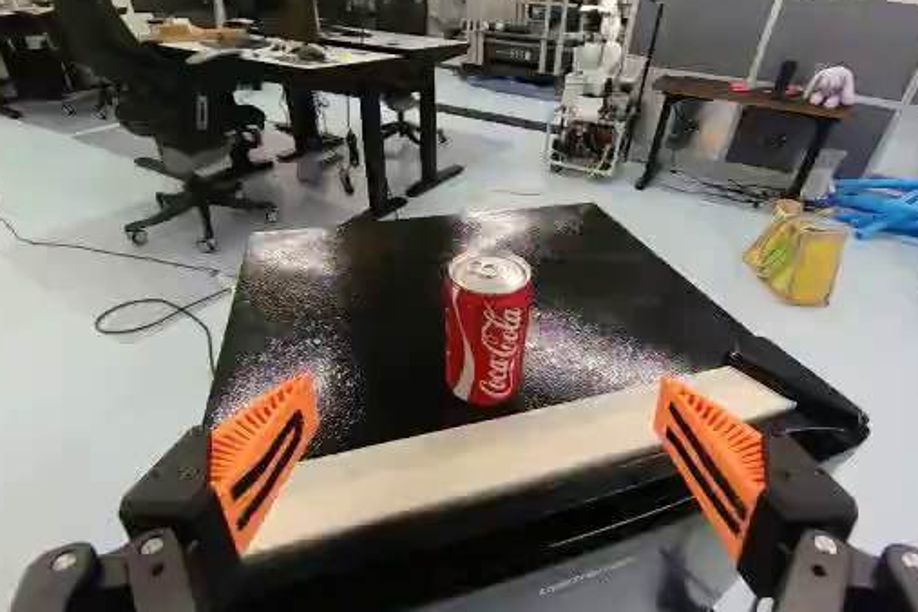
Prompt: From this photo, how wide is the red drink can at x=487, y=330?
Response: About 5.5 cm, judging by the image.

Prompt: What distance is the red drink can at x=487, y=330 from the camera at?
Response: The depth is 28.0 cm.

